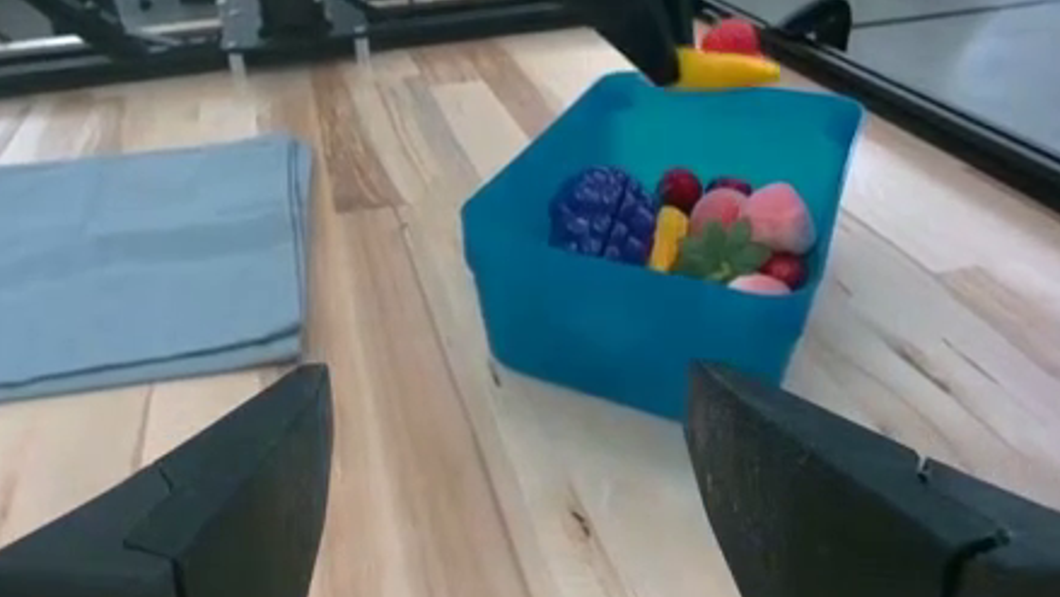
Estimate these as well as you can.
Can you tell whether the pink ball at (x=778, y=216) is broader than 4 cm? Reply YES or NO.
NO.
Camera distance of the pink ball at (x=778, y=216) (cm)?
33 cm.
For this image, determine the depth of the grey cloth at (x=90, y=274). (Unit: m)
0.39 m.
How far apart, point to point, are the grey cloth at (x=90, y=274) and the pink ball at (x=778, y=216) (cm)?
33 cm.
